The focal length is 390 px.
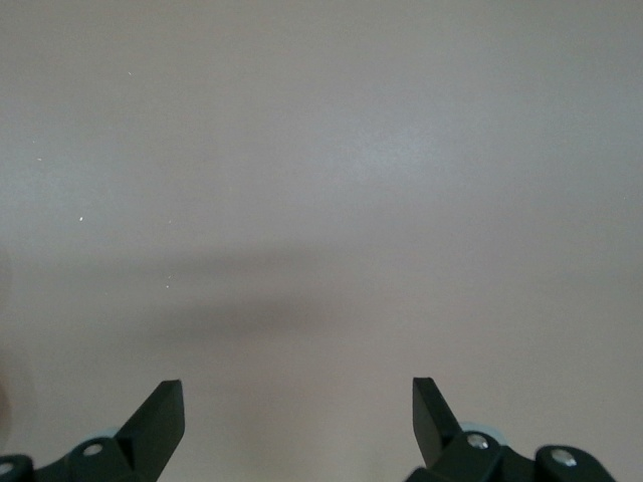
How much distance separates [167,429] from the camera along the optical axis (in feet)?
0.439

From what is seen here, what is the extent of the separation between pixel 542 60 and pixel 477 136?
0.132 meters

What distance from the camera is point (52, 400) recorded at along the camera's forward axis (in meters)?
0.602

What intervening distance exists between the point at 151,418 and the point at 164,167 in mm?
496

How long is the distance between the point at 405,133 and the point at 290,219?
20.3 centimetres

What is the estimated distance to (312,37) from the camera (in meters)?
0.530

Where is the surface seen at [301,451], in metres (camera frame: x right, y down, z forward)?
(-0.035, 0.329, 0.608)

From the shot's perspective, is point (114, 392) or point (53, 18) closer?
point (53, 18)

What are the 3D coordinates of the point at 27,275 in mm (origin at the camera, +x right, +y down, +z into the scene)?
(-444, 50, 577)

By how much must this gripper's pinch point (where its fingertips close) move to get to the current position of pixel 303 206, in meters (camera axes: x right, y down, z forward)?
(-0.018, -0.112, 0.397)

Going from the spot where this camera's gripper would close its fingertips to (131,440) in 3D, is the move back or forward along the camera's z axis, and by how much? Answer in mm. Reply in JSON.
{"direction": "back", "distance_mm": 51}

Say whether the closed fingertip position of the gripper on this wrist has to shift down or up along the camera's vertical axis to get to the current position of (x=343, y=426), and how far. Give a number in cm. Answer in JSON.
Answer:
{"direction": "down", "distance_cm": 22.6}

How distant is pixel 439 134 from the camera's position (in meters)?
0.545

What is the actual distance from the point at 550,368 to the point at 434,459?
0.607m

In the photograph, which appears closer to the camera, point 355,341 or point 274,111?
point 274,111

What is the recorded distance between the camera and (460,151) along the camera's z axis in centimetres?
54.8

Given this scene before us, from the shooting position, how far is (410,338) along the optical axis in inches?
22.98

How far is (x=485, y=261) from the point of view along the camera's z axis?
0.568 metres

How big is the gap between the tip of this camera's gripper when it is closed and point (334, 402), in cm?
47.3

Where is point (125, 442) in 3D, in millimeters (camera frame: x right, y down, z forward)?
(-58, 58, 113)

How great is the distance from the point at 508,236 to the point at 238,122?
42.1cm

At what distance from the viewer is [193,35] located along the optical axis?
20.93 inches

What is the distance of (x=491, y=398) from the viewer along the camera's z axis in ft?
1.950

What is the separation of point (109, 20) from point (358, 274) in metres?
0.496
